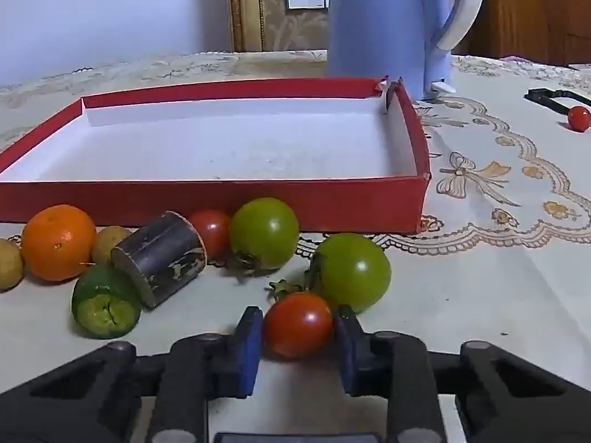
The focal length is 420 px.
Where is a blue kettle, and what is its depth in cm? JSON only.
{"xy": [393, 19], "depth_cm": 38.0}
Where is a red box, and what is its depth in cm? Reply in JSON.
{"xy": [337, 148], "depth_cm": 31.3}
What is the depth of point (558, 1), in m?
0.880
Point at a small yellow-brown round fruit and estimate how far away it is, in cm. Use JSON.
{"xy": [1, 267], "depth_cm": 18.1}
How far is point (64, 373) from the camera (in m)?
0.074
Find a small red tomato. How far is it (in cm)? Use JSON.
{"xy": [297, 328], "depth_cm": 13.0}
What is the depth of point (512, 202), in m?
0.247
